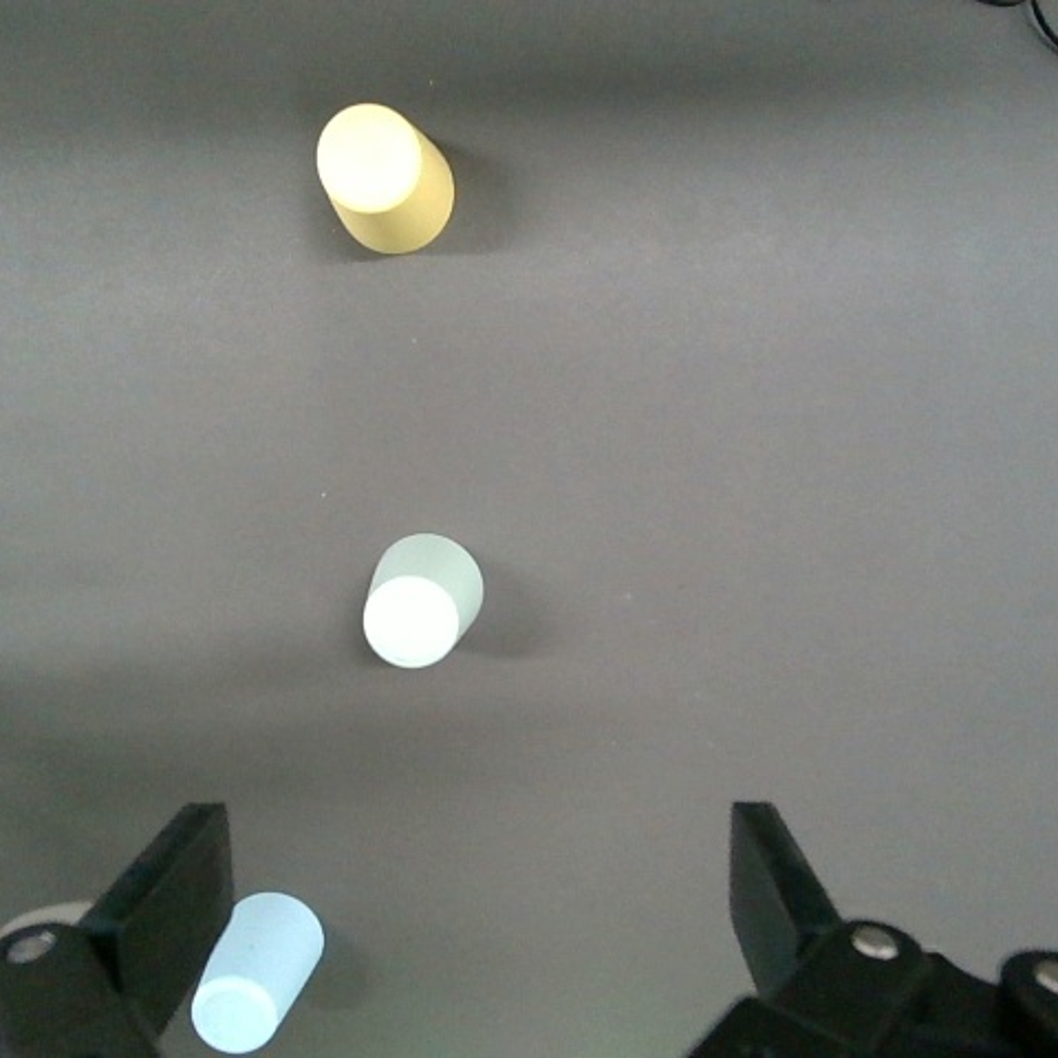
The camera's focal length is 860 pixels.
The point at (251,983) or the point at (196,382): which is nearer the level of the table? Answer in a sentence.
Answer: It's the point at (196,382).
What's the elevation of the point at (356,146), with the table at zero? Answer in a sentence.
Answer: It's 3.4 inches up.
